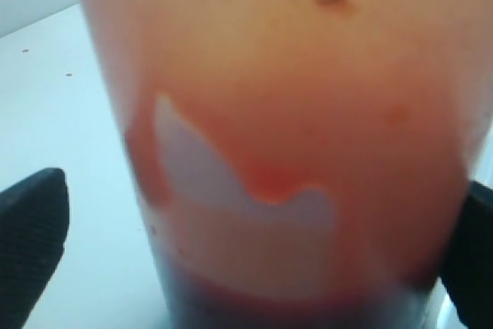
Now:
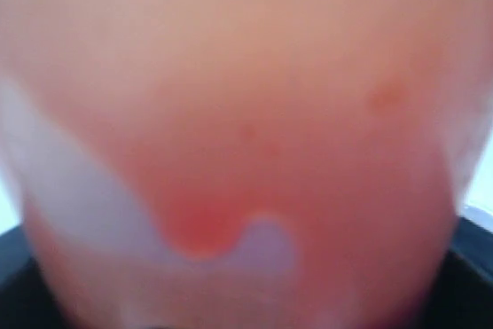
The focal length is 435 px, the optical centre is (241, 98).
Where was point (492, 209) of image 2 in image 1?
out of view
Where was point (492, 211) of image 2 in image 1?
out of view
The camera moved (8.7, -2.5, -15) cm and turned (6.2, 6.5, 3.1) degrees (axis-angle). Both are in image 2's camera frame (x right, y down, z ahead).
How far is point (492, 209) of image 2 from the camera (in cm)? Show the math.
Match in image 1: out of view, so can't triangulate
Depth by eye ≈ 31.4 cm
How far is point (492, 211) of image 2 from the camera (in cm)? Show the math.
Match in image 1: out of view, so can't triangulate
Depth by eye ≈ 31.2 cm
